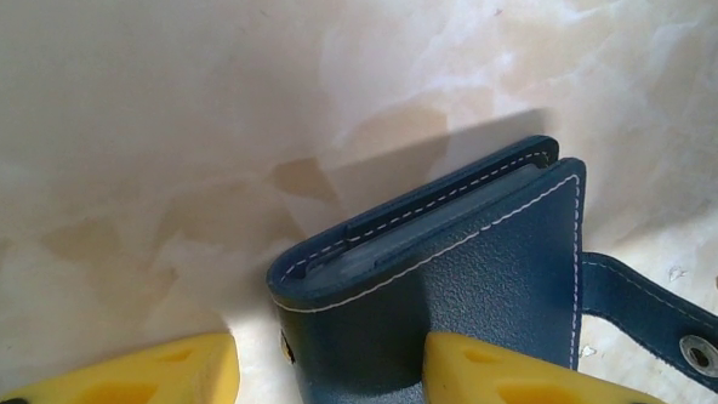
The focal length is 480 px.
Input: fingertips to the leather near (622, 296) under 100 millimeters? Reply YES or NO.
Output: YES
